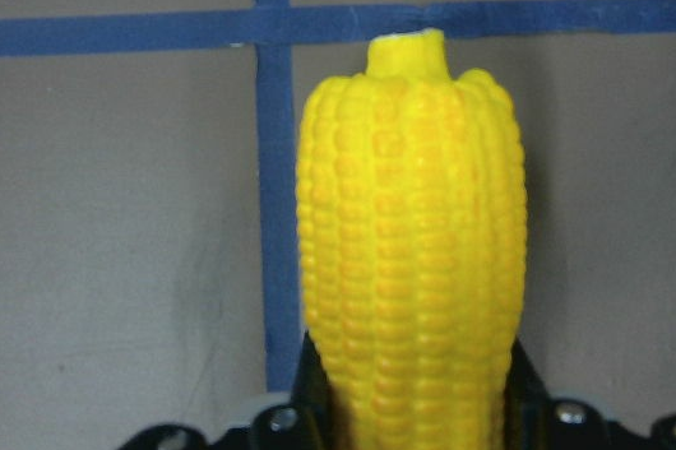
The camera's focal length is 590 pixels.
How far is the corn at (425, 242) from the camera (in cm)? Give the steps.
Actual span ≈ 4.9 cm
Endpoints: (300, 242), (524, 242)
Apparent span = 524 - 300 = 224 px
Depth = focal length · actual span / apparent span = 590 · 4.9 / 224 = 12.9 cm
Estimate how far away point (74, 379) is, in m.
0.165
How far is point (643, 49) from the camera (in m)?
0.160
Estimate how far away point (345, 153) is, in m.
0.122
